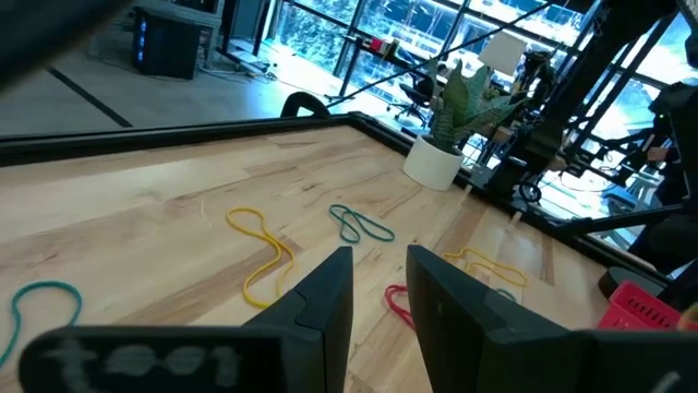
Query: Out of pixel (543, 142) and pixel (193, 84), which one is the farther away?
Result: It's pixel (193, 84).
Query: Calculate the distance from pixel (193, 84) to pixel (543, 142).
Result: Roughly 3.37 meters.
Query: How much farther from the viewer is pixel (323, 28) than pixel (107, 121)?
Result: Just about 1.81 meters.
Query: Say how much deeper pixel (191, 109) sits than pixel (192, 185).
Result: 2.40 meters.
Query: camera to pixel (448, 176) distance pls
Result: Looks like 0.67 meters.
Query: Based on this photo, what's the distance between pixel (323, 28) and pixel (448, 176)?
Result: 3.85 meters or so.
